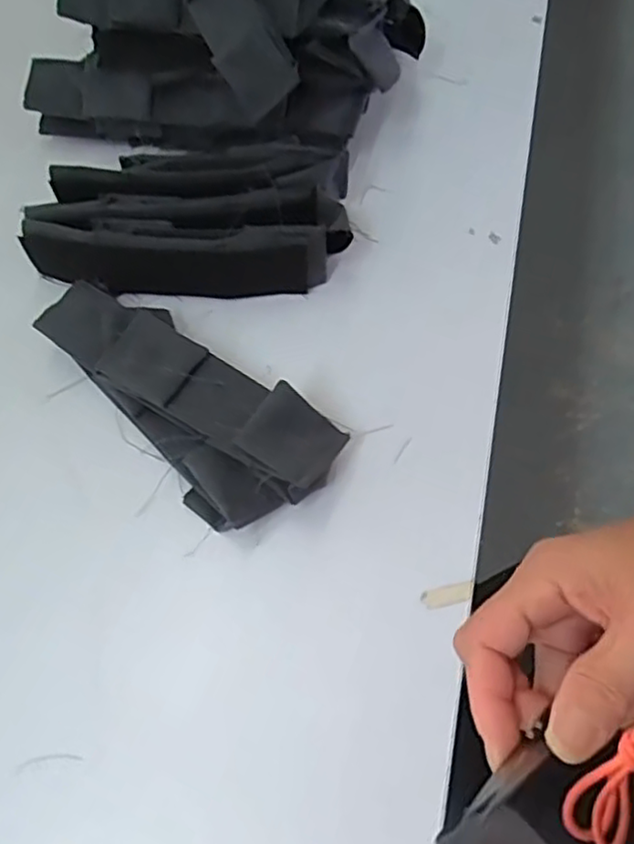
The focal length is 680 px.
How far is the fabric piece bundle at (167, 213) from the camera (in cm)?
45.7
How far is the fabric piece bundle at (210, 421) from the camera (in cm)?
39.9
